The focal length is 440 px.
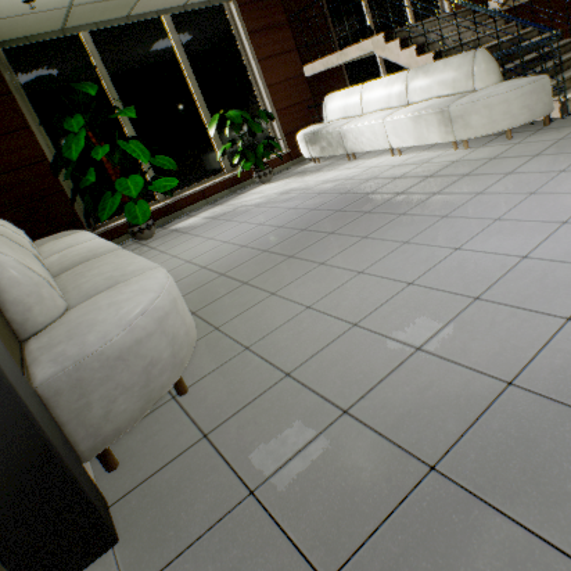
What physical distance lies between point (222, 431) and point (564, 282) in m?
1.90

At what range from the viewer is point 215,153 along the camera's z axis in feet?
27.4

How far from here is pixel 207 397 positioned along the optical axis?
2.56 m

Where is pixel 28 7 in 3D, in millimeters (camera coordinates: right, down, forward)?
(-3120, -3412, 5398)

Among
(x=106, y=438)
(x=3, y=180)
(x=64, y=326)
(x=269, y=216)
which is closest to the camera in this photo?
(x=106, y=438)

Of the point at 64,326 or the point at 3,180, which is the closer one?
the point at 64,326

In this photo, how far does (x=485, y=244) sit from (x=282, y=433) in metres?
1.86

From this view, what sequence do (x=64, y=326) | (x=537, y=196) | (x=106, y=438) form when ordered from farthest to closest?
(x=537, y=196)
(x=64, y=326)
(x=106, y=438)

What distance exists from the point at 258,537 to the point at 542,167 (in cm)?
383

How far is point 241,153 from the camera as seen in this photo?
8.13m

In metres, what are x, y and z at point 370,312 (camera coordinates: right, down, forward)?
(0.53, 0.15, 2.70)

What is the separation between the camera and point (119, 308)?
7.94 feet

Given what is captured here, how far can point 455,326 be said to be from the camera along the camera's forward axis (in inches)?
88.8

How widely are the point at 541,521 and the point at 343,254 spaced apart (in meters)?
2.58

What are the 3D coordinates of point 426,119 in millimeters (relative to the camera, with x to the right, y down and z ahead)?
(1871, -2202, 5533)

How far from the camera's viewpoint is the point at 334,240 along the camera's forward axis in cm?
406

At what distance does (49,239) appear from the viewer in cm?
611

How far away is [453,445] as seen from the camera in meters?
1.65

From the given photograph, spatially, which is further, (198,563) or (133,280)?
(133,280)

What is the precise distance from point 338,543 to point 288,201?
505cm

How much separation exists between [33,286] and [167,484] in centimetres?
131

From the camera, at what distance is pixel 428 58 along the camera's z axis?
624 centimetres

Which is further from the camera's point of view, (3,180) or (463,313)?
(3,180)
